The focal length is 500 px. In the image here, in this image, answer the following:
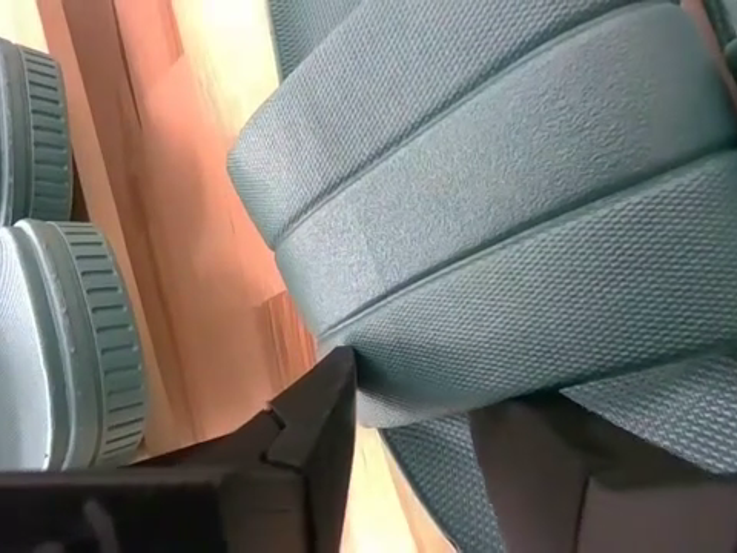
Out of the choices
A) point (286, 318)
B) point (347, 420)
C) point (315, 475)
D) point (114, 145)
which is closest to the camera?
point (315, 475)

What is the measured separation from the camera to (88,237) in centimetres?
15.1

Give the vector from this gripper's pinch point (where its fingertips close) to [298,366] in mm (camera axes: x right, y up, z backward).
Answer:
(-37, -15, -83)

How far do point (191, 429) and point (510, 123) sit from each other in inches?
8.12

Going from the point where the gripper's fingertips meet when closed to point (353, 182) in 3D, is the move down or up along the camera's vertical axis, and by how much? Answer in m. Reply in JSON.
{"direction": "up", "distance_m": 0.039}

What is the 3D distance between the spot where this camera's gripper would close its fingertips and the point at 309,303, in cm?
2.8

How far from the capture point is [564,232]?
0.076 m

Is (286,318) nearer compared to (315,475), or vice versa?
(315,475)

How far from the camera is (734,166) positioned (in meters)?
0.070

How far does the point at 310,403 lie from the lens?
0.076 metres

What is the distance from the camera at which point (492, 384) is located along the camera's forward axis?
0.281ft

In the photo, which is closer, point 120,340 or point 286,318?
point 120,340

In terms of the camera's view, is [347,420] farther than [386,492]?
No

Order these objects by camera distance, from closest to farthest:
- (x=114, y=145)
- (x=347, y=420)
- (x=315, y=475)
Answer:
(x=315, y=475) < (x=347, y=420) < (x=114, y=145)

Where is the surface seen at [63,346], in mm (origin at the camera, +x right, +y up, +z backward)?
(-81, -19, -130)

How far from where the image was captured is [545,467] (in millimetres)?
69

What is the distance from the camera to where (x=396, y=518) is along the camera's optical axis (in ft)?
0.546

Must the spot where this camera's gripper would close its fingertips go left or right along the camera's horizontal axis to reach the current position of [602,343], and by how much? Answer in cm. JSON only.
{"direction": "right", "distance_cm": 2.6}

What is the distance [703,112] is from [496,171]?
0.099 feet

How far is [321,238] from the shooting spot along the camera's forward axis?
10.9cm

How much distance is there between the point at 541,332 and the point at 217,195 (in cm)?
17.8

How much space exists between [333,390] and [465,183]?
0.136ft

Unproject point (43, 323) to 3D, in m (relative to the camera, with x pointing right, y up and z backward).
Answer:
(-0.087, -0.013, -0.132)

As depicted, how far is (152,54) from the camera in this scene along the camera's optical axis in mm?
254

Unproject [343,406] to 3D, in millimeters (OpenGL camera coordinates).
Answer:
(-4, -21, -81)

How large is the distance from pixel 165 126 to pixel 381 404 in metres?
0.204

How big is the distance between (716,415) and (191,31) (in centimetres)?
25.2
